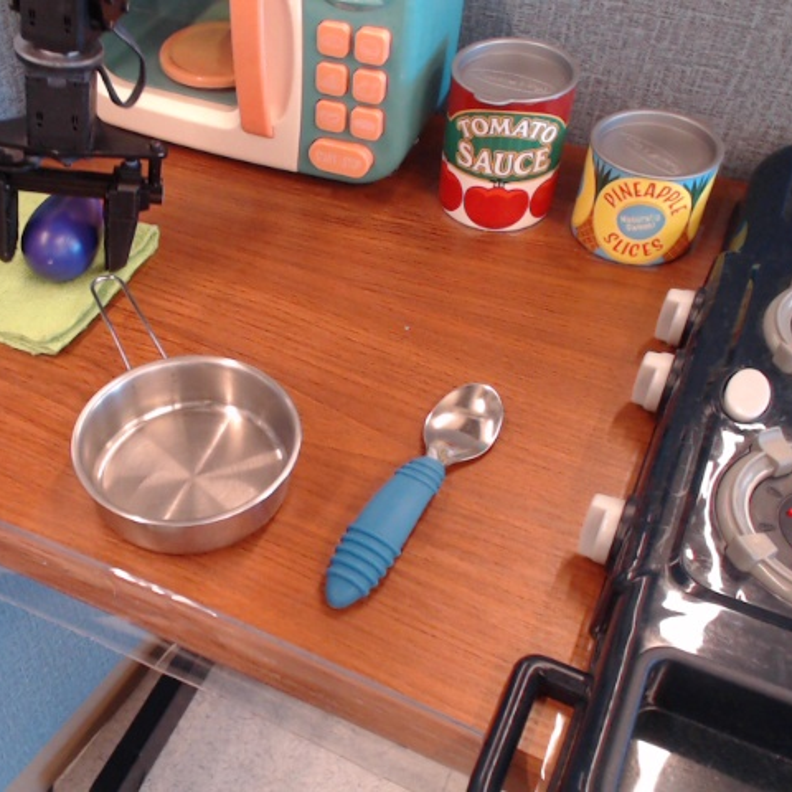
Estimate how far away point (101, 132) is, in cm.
49.3
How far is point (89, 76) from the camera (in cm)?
46.3
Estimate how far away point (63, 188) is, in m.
0.496
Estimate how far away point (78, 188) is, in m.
0.497
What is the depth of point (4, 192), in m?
0.490
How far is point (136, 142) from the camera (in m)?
0.490
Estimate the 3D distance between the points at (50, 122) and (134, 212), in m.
0.058
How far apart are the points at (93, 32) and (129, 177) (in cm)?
6.9
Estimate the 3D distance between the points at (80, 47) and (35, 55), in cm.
2.0
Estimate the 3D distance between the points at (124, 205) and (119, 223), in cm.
1.1
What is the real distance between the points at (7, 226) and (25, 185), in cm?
2.5
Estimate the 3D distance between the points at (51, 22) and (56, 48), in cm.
1.2
